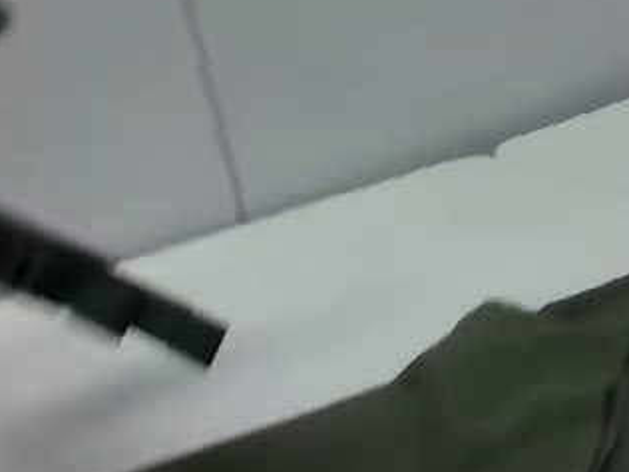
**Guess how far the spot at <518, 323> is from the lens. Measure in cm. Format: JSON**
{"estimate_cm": 59.4}

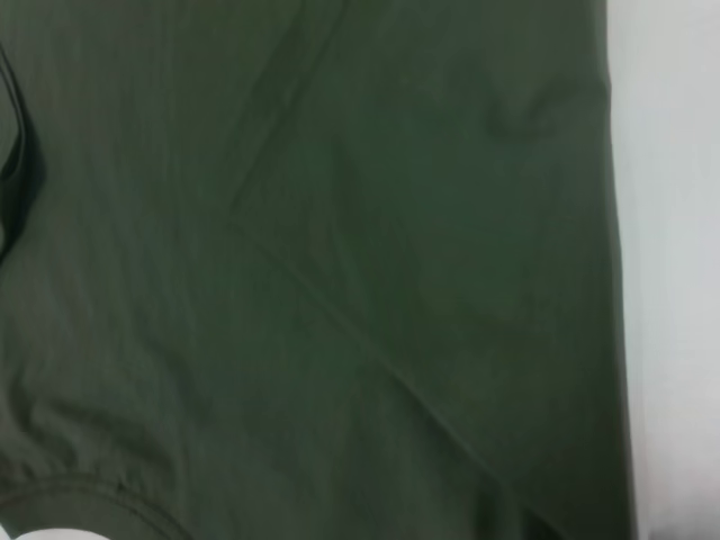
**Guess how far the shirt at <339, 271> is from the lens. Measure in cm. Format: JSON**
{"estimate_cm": 25.1}

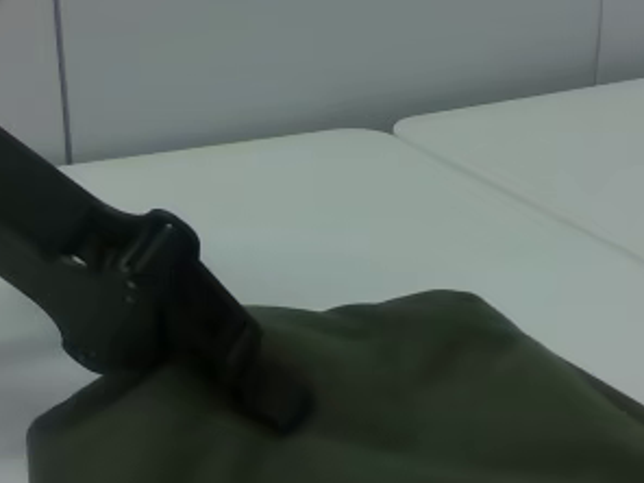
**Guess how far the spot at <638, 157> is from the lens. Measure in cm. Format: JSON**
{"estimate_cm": 78.7}

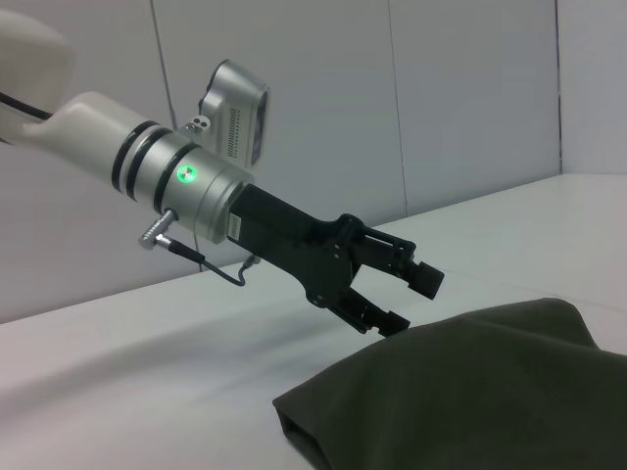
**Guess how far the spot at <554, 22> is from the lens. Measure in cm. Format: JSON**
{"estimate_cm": 114.8}

